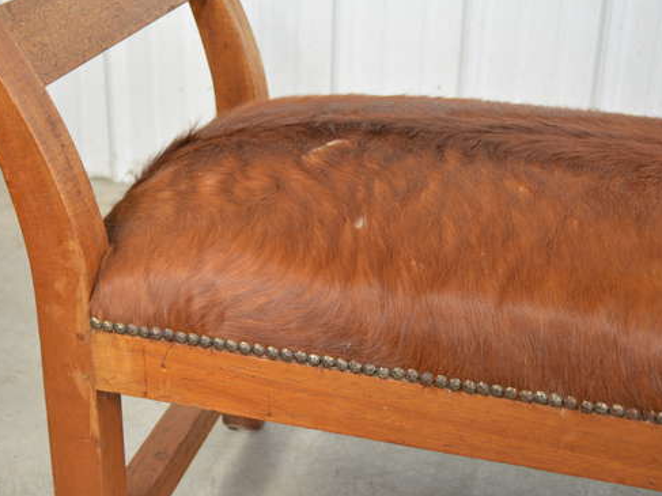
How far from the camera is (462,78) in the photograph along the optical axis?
6.70 ft

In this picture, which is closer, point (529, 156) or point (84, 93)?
point (529, 156)

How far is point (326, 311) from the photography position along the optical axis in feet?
2.60

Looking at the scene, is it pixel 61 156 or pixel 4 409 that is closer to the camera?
pixel 61 156

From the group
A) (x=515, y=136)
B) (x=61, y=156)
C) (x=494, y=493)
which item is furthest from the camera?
(x=494, y=493)

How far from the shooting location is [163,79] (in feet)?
7.22

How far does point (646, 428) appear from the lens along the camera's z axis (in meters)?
0.77

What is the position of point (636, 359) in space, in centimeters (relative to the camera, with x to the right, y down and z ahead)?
(24, 9, 74)

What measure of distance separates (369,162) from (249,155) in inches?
4.7

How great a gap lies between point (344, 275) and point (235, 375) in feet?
0.47

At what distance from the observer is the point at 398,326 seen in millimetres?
779

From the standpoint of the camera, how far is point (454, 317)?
0.77 metres

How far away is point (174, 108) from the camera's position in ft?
7.30

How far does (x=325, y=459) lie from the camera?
136 centimetres

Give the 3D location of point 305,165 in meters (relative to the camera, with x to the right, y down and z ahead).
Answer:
(-0.03, -0.08, 0.91)

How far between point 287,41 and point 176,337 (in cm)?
137

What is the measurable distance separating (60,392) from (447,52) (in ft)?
4.52

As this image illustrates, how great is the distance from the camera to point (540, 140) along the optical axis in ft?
3.08

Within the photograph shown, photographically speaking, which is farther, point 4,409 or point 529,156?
point 4,409

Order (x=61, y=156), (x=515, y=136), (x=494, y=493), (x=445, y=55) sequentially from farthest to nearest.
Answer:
(x=445, y=55) > (x=494, y=493) > (x=515, y=136) > (x=61, y=156)

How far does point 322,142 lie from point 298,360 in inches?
9.6

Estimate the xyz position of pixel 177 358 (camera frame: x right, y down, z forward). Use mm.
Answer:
(-139, 99, 845)

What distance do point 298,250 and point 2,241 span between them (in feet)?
4.51
